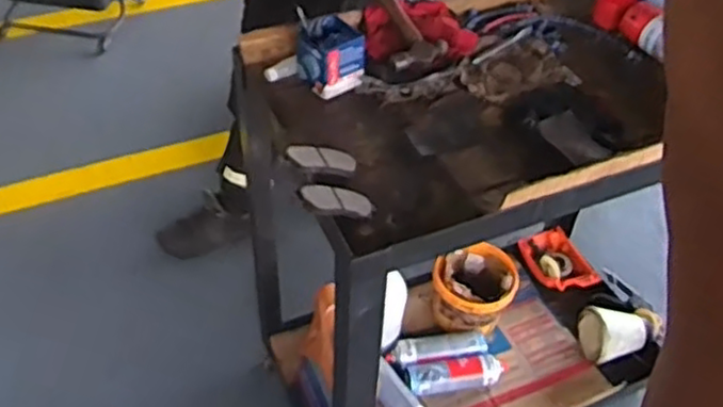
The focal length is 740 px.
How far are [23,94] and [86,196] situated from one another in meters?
0.64

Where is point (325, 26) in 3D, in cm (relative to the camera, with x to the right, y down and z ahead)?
(-5.1, -25.3, 105.9)

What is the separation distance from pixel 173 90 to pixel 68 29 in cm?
36.9

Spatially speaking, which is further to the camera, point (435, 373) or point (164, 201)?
point (164, 201)

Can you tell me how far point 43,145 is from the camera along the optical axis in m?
2.43

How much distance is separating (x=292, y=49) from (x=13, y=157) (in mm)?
1675

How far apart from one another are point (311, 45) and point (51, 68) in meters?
1.61

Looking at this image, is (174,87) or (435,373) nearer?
(435,373)

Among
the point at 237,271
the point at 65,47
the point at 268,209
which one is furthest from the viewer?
the point at 65,47

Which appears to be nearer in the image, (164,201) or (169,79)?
(164,201)

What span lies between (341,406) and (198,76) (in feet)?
5.12

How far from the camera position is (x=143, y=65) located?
2.38 m

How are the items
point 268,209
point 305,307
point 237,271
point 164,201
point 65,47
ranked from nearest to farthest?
1. point 268,209
2. point 305,307
3. point 237,271
4. point 164,201
5. point 65,47

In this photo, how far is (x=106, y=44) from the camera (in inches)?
92.72

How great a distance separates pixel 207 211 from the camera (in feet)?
5.85

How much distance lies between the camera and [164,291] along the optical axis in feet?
5.73

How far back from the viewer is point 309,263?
1.53 m

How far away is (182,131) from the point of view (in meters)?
2.43

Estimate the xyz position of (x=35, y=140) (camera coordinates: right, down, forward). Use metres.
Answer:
(-1.060, -0.206, 2.419)

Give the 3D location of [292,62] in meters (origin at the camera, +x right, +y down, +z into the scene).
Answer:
(-0.102, -0.209, 1.101)

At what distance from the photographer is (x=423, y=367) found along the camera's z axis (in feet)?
4.86

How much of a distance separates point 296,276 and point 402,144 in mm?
592

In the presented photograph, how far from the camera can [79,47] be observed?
2.35 metres
